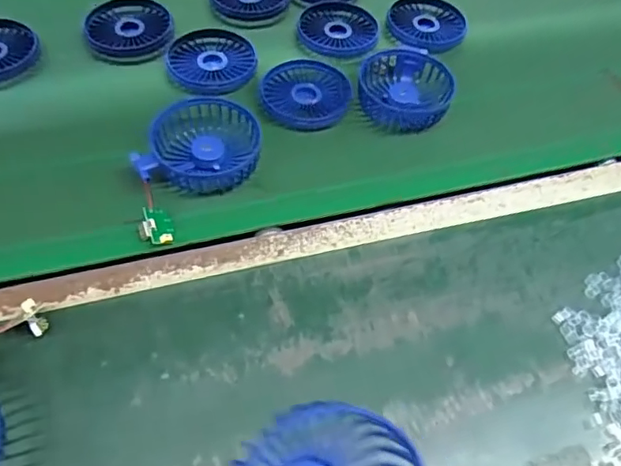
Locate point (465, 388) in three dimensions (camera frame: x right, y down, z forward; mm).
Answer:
(104, 104, 372)

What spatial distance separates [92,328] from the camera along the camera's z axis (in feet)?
1.221

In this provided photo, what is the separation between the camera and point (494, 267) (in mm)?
422

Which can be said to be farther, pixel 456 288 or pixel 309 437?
pixel 456 288

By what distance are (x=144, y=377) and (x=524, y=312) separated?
0.880 feet

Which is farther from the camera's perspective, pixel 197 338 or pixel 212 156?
pixel 212 156

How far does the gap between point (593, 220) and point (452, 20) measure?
11.02 inches

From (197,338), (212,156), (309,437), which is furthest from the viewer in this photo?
(212,156)

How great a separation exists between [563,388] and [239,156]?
296 millimetres

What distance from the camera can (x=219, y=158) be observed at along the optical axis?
1.492 ft

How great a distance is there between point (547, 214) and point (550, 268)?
0.183 feet

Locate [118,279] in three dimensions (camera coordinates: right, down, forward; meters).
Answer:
(-0.138, 0.033, 0.399)

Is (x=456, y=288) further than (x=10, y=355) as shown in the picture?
Yes

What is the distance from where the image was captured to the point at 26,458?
0.324m

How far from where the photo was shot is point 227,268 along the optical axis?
40.9 centimetres

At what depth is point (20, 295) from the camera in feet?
1.253

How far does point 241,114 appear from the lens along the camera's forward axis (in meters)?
0.468

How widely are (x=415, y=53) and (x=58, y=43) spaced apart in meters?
0.344

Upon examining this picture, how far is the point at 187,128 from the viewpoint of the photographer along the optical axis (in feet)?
1.512

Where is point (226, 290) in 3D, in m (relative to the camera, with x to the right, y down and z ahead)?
(-0.060, 0.041, 0.397)

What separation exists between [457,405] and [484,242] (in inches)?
5.16

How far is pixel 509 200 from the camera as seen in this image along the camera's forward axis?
0.468 metres

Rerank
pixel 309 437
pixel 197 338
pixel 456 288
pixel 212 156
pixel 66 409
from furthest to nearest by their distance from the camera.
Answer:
pixel 212 156, pixel 456 288, pixel 197 338, pixel 66 409, pixel 309 437
